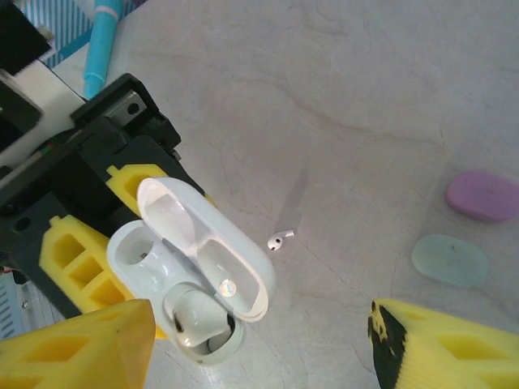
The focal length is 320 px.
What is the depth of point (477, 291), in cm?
28.8
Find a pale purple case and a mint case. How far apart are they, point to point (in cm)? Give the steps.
Pale purple case: pixel (482, 196), depth ≈ 29.1 cm
Mint case: pixel (449, 260), depth ≈ 27.9 cm
Offset across the image ≈ 6.8 cm
Depth offset = 29.1 - 27.9 = 1.2 cm
Straight-line distance = √(offset across the image² + depth offset²) = √(6.8² + 1.2²) = 6.9 cm
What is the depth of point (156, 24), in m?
0.541
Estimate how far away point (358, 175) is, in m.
0.356
